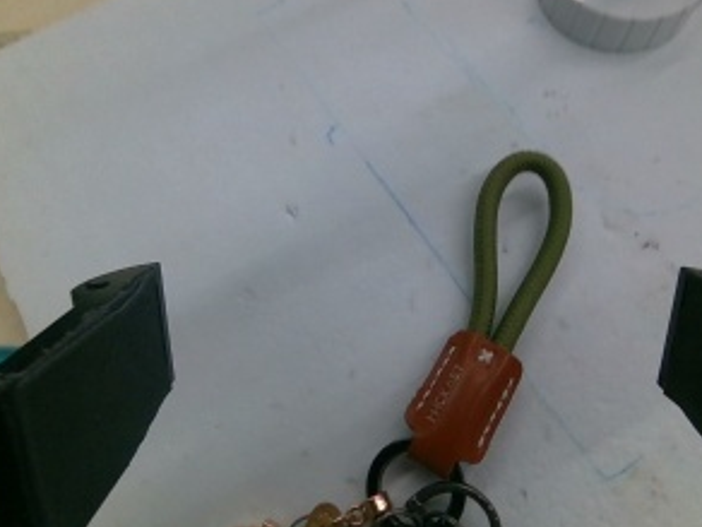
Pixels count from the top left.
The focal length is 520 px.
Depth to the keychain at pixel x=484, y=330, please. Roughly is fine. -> 16 centimetres
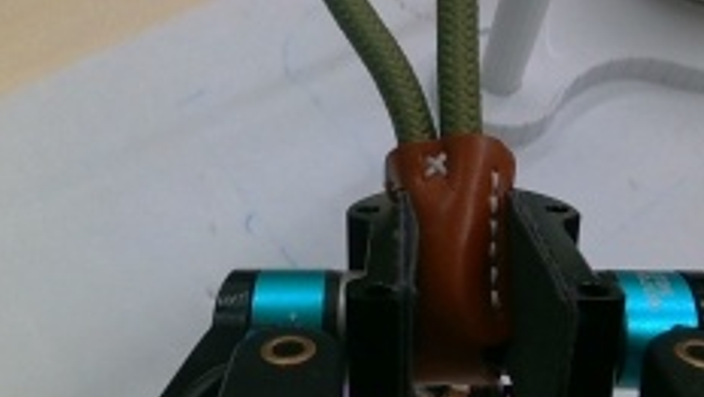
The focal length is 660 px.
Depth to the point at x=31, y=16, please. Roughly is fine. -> 35 centimetres
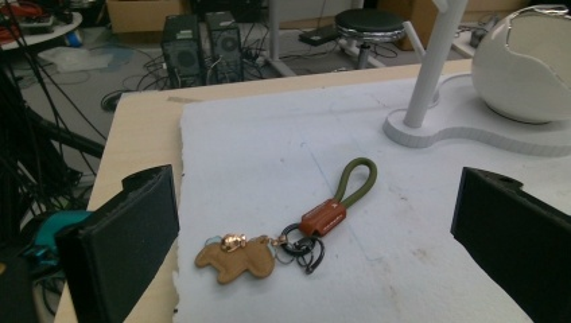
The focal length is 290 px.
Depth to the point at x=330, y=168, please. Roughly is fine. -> 29 centimetres
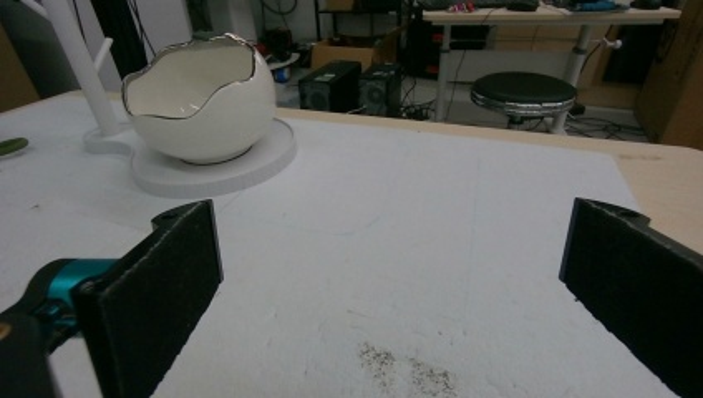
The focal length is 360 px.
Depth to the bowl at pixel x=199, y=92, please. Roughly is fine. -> 38 centimetres
